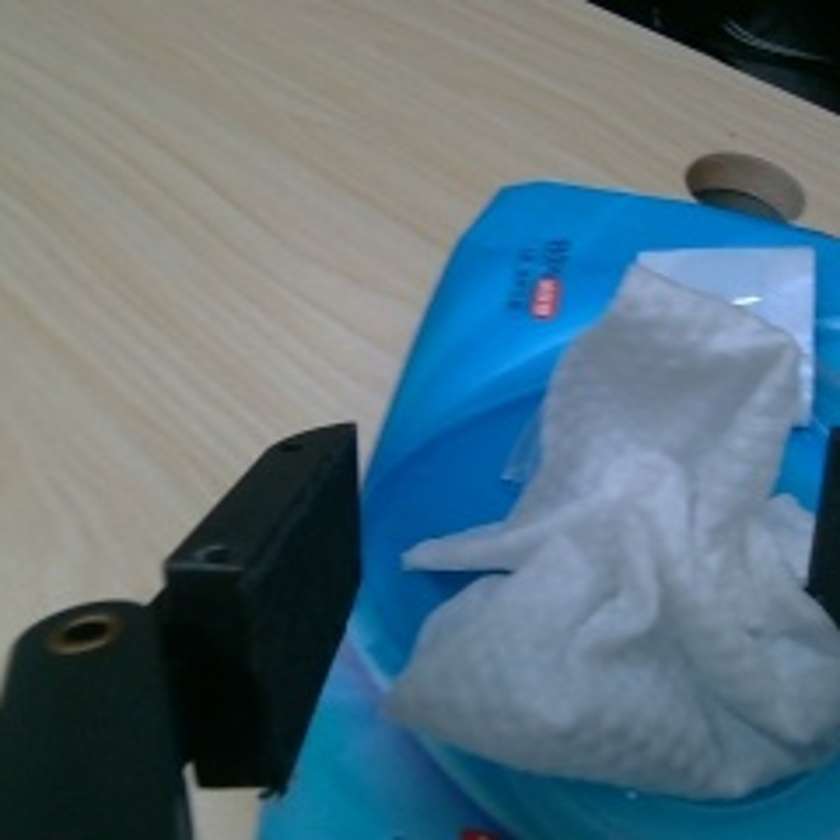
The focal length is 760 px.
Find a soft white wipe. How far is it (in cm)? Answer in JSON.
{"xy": [642, 666], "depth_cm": 10.6}
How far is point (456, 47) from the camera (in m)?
0.357
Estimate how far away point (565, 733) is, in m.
0.099
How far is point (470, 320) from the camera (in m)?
0.171
